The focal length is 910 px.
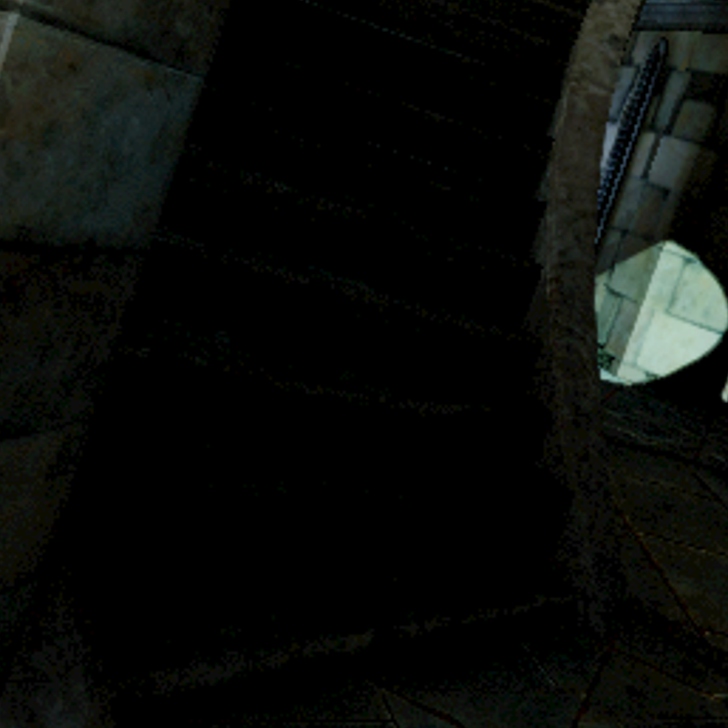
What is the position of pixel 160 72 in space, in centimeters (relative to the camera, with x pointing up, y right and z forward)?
(54, -35, 171)

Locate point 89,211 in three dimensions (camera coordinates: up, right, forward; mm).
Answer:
(287, -465, 1723)

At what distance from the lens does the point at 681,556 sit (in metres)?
4.73

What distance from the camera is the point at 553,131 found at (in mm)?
4412

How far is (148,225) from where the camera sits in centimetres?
188

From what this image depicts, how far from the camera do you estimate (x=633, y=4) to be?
476 cm

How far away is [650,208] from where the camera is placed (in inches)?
366

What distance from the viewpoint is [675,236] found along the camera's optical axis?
896 cm

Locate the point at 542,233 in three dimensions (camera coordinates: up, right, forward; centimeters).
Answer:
(64, 87, 419)

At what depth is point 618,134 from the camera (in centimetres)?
1000

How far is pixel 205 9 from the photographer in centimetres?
174

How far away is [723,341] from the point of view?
9048 mm
